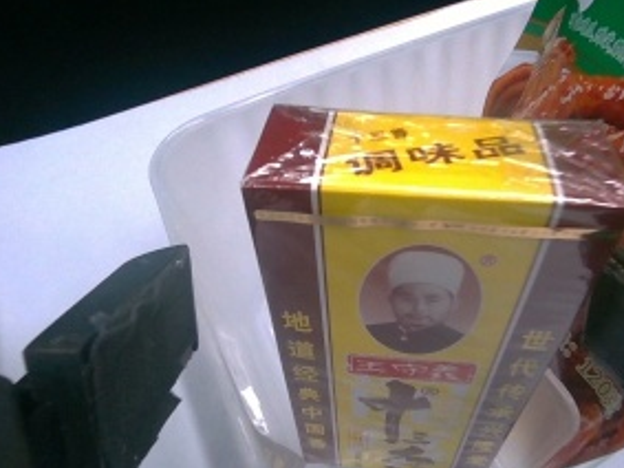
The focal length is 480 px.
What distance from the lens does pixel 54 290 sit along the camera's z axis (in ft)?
0.83

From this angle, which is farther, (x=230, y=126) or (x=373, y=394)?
(x=230, y=126)

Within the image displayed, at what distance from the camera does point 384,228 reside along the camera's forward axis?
0.07 meters

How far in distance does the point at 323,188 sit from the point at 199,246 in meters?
0.12

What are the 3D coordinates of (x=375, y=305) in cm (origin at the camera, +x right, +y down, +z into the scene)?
(1.1, 1.3, 8.4)

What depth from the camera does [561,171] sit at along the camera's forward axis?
0.225ft

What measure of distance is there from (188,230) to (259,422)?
8.0cm

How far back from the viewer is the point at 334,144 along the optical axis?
0.252 ft

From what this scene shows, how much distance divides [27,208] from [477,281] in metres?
0.30

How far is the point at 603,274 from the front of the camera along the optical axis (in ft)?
0.26

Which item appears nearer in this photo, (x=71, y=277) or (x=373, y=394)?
(x=373, y=394)

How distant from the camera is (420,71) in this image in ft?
0.64

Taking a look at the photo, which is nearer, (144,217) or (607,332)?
(607,332)

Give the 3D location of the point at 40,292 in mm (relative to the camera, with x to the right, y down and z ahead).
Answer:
(-137, 30, 254)

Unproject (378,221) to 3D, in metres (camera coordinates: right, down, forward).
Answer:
(0.010, -0.002, 0.072)

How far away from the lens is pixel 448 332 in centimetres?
8.6

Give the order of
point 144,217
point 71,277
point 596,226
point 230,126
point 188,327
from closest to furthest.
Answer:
point 596,226 → point 188,327 → point 230,126 → point 71,277 → point 144,217

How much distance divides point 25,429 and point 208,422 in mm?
142

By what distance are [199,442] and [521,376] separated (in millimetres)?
137

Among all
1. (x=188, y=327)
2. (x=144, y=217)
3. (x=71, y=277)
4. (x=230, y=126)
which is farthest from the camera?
(x=144, y=217)

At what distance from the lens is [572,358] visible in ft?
0.43

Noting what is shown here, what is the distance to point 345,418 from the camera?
120mm

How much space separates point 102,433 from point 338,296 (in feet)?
0.13
